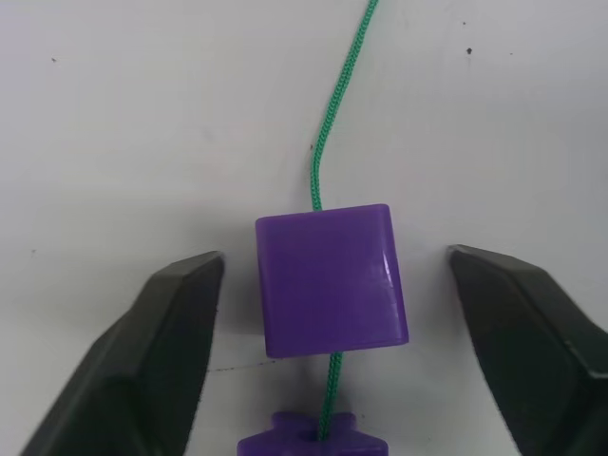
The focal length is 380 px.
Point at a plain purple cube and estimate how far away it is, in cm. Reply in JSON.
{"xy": [332, 298], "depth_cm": 8.1}
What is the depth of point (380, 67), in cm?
11.0
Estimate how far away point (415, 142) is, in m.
0.107
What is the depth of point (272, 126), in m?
0.109
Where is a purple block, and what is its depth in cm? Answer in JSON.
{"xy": [292, 436], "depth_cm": 8.6}
